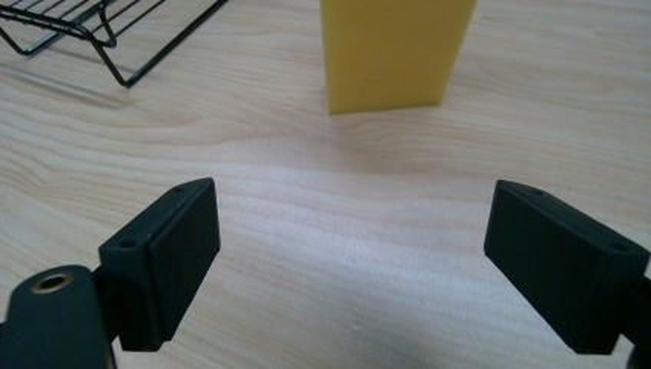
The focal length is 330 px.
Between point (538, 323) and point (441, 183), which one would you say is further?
point (441, 183)

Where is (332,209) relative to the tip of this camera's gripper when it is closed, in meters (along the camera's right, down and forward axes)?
(-0.005, 0.006, 0.056)

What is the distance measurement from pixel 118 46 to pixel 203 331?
239 millimetres

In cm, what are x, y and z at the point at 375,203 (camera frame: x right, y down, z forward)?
(2.5, 1.0, 16.9)

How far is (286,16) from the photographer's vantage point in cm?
27.3

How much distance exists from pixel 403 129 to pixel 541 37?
0.138 metres

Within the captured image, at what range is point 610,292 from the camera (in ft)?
0.201

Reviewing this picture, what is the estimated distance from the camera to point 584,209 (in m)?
0.159

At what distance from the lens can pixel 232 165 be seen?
188 millimetres

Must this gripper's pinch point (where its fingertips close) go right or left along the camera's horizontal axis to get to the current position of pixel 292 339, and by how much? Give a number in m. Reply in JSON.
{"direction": "left", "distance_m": 0.022}

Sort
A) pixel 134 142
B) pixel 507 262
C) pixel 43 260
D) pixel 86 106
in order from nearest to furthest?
pixel 507 262, pixel 43 260, pixel 134 142, pixel 86 106

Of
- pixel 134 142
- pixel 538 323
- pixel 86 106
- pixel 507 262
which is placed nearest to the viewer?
pixel 507 262

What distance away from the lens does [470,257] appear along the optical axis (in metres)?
0.150

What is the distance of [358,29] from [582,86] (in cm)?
15.5

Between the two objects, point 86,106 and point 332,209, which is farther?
point 86,106

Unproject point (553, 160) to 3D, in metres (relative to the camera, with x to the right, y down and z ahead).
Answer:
(0.122, -0.012, 0.176)

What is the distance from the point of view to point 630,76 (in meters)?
0.209

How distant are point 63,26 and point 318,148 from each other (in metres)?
0.171

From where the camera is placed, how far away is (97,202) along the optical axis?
18.0 cm

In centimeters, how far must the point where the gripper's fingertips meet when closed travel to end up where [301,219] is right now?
5.9

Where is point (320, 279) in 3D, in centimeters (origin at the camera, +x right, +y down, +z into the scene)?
(-0.2, 4.2, 14.9)

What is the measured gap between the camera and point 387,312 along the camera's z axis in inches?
5.49

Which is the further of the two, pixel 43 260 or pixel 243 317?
pixel 43 260

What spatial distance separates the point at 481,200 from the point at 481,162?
0.024m

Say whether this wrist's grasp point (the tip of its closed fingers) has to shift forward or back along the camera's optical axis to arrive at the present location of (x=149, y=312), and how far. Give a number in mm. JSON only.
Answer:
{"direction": "back", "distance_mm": 49}

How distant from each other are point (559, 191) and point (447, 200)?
56mm

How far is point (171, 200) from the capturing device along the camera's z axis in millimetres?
77
